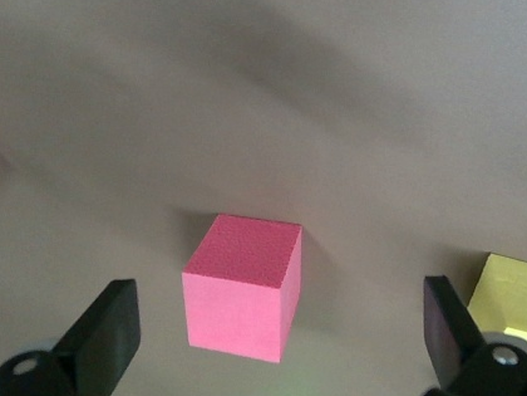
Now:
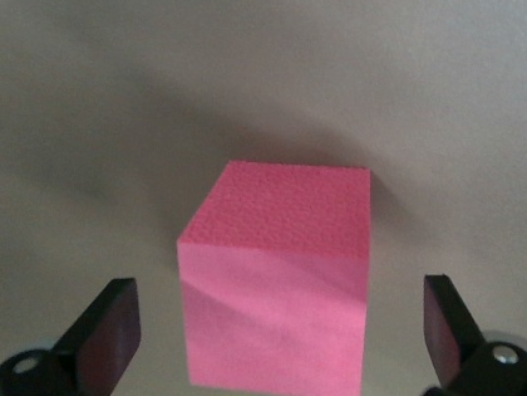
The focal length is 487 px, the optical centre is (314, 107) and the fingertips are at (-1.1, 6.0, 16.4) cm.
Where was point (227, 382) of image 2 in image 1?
[208, 345]
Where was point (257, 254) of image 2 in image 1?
[226, 281]
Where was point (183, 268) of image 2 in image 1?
[184, 285]
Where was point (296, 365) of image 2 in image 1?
[245, 340]
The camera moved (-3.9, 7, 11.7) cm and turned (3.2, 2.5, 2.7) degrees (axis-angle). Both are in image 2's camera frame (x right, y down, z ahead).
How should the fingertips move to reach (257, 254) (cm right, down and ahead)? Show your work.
In image 1: (226, 281)
Lens distortion: small
Without the rotation = (226, 281) rotated by (-3.2, -2.5, -2.7) degrees = (211, 319)
Disparity in y = 319 - 254 = 65 px
Pixels from centre = 319 - 107 = 212 px
Depth = (focal length × move down - pixels from centre × move ahead) / disparity = (487 × 7 - 212 × 11.7) / 65 = (3409 - 2480.4) / 65 = 928.6 / 65 = 14.3 cm
Right of the camera = (x - centre x) × depth / focal length = (257 - 314) × 14.3 / 487 = -1.7 cm
Down from the camera = (y - centre y) × depth / focal length = (254 - 107) × 14.3 / 487 = 4.3 cm
From the fingertips = (right, down, depth) - fingertips = (-1.7, 4.3, 14.3) - (-1.1, 6.0, 16.4) = (-0.6, -1.7, -2.1) cm
Would the fingertips close on that exact spot? no
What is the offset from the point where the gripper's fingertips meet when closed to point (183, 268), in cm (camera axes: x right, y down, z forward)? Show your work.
In image 1: (184, 285)
Lens distortion: small
Without the rotation = (184, 285) rotated by (-3.2, -2.5, -2.7) degrees = (167, 326)
Disparity in y = 326 - 268 = 58 px
Pixels from centre = 326 - 107 = 219 px
Depth = (focal length × move down - pixels from centre × move ahead) / disparity = (487 × 7 - 219 × 11.7) / 58 = (3409 - 2562.3) / 58 = 846.7 / 58 = 14.6 cm
Right of the camera = (x - centre x) × depth / focal length = (183 - 314) × 14.6 / 487 = -3.9 cm
Down from the camera = (y - centre y) × depth / focal length = (268 - 107) × 14.6 / 487 = 4.8 cm
From the fingertips = (right, down, depth) - fingertips = (-3.9, 4.8, 14.6) - (-1.1, 6.0, 16.4) = (-2.8, -1.2, -1.8) cm
Would the fingertips close on that exact spot? maybe
